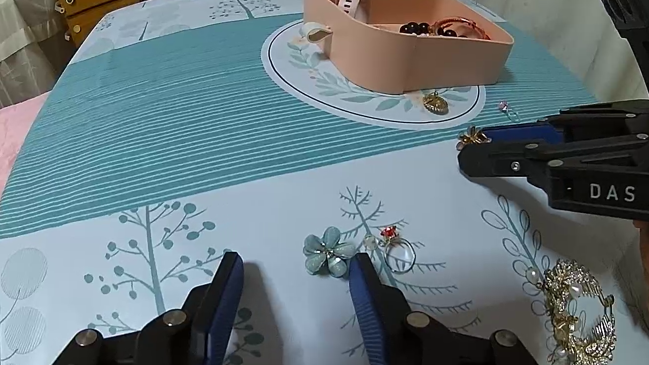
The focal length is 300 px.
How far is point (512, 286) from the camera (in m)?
0.117
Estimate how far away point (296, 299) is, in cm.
12.0
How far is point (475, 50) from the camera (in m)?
0.192
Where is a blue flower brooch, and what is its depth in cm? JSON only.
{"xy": [326, 251], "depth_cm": 13.2}
